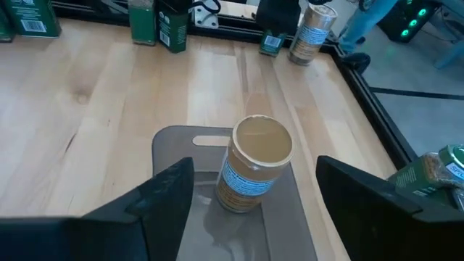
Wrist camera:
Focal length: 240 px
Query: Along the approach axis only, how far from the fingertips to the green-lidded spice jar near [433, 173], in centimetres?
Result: Around 14.9 centimetres.
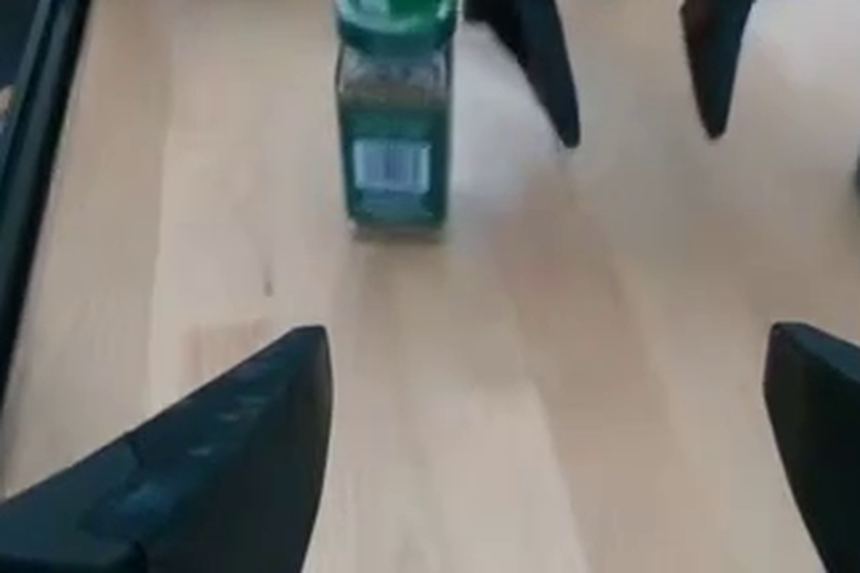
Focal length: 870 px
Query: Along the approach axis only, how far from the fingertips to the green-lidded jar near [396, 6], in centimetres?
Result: Around 21.7 centimetres.
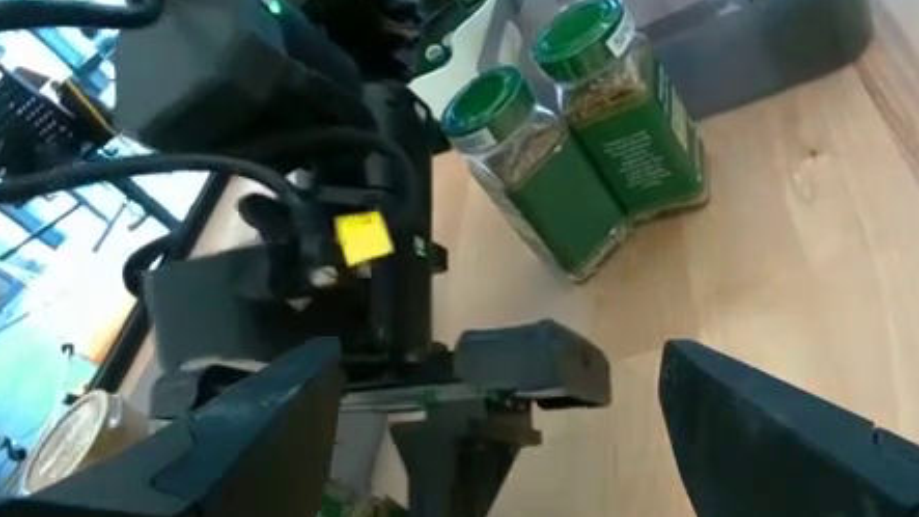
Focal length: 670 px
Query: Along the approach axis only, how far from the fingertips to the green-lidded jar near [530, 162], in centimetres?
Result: Around 20.2 centimetres.
